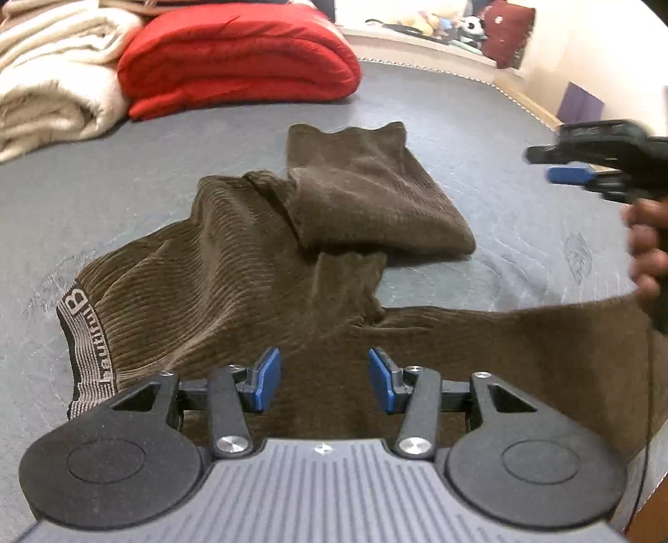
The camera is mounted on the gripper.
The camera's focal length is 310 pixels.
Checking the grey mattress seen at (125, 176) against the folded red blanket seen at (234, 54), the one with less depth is the grey mattress.
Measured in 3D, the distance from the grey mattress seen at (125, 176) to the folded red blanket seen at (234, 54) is 350 mm.
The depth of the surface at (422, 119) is 678 mm.
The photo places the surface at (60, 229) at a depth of 362 mm.
